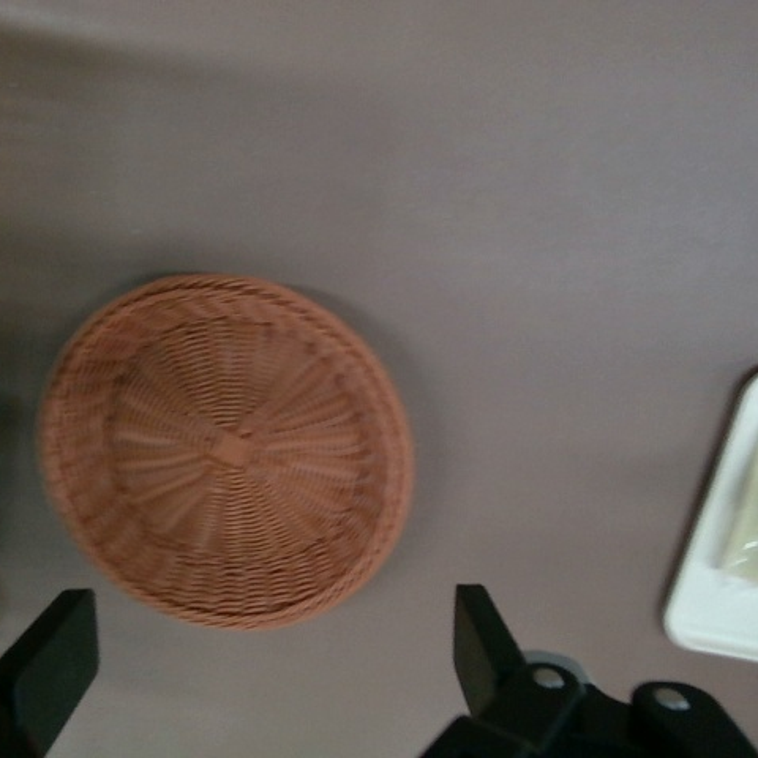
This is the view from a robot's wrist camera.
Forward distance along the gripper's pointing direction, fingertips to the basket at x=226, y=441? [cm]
Approx. 34.6 cm
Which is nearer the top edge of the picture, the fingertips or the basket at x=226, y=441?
The basket at x=226, y=441
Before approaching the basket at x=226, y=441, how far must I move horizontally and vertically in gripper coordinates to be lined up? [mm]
97 mm to the left, then 51 mm down
